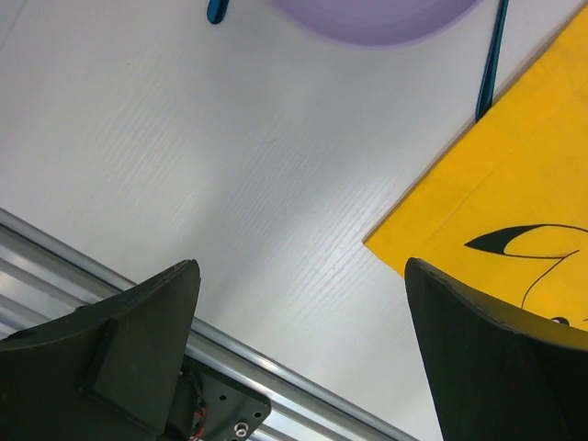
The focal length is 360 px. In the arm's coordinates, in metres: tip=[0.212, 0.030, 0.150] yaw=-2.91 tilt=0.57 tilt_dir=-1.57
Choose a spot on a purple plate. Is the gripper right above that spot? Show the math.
Purple plate: at (356, 22)
Where the gripper would land: (277, 191)
Gap right in the image ≈ 0.057 m
Gap up in the image ≈ 0.119 m
Image right, in the arm's axes = (cos(yaw), sin(yaw)) = (cos(-2.91), sin(-2.91)) = (-0.973, -0.230)
Image up, in the arm's axes = (-sin(yaw), cos(yaw)) = (0.230, -0.973)
Move = gap right × image right + gap up × image up = 0.057 × (-0.973, -0.230) + 0.119 × (0.230, -0.973) = (-0.028, -0.129) m
New position = tip + move = (0.212, 0.030) + (-0.028, -0.129) = (0.184, -0.099) m
Length of the move = √((-0.028)² + (-0.129)²) = 0.132 m
Lined up (within 0.02 m)? 0.132 ≥ 0.02, so no
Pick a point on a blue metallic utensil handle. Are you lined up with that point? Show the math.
Blue metallic utensil handle: at (487, 89)
Where the gripper would land: (277, 191)
Gap right in the image ≈ 0.161 m
Gap up in the image ≈ 0.075 m
Image right, in the arm's axes = (cos(yaw), sin(yaw)) = (cos(-2.91), sin(-2.91)) = (-0.973, -0.230)
Image up, in the arm's axes = (-sin(yaw), cos(yaw)) = (0.230, -0.973)
Move = gap right × image right + gap up × image up = 0.161 × (-0.973, -0.230) + 0.075 × (0.230, -0.973) = (-0.139, -0.110) m
New position = tip + move = (0.212, 0.030) + (-0.139, -0.110) = (0.073, -0.080) m
Length of the move = √((-0.139)² + (-0.110)²) = 0.177 m
Lined up (within 0.02 m)? 0.177 ≥ 0.02, so no
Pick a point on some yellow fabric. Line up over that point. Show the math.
Yellow fabric: at (515, 174)
Where the gripper would land: (277, 191)
Gap right in the image ≈ 0.197 m
Gap up in the image ≈ 0.010 m
Image right, in the arm's axes = (cos(yaw), sin(yaw)) = (cos(-2.91), sin(-2.91)) = (-0.973, -0.230)
Image up, in the arm's axes = (-sin(yaw), cos(yaw)) = (0.230, -0.973)
Move = gap right × image right + gap up × image up = 0.197 × (-0.973, -0.230) + 0.010 × (0.230, -0.973) = (-0.189, -0.055) m
New position = tip + move = (0.212, 0.030) + (-0.189, -0.055) = (0.023, -0.025) m
Length of the move = √((-0.189)² + (-0.055)²) = 0.197 m
Lined up before moving (within 0.02 m)? 0.197 ≥ 0.02, so no
